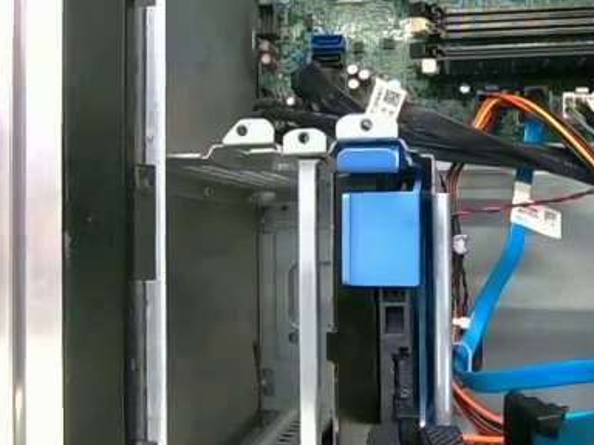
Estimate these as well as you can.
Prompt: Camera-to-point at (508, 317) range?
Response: 31.2 centimetres

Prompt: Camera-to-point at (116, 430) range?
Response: 17.1 centimetres

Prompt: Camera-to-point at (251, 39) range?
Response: 31.4 centimetres

